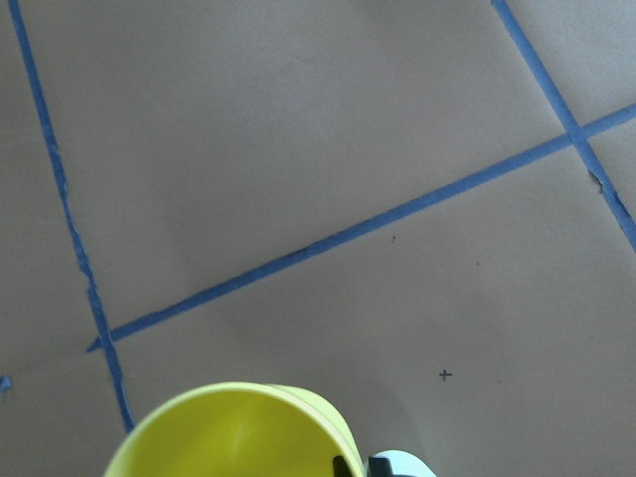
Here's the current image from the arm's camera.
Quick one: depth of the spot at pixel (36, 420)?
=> 36.6 centimeters
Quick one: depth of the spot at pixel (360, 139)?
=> 37.3 centimeters
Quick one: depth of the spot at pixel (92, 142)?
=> 40.4 centimeters
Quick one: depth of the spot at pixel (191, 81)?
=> 40.2 centimeters
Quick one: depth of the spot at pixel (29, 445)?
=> 36.4 centimeters
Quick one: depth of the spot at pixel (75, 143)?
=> 40.6 centimeters
